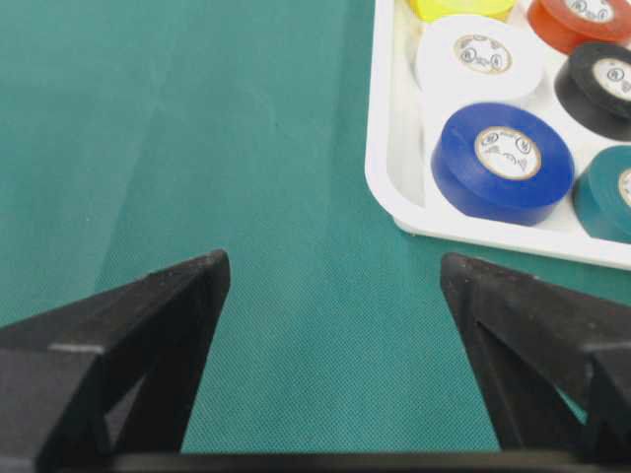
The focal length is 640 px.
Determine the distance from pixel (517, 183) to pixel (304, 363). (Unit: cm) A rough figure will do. 15 cm.
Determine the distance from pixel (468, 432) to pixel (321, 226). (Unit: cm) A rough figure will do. 12 cm.
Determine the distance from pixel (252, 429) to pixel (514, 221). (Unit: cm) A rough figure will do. 17 cm.
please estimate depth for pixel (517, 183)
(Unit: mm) 336 mm.
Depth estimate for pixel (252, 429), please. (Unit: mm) 265 mm.
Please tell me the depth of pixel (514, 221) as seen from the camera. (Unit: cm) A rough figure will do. 34 cm.
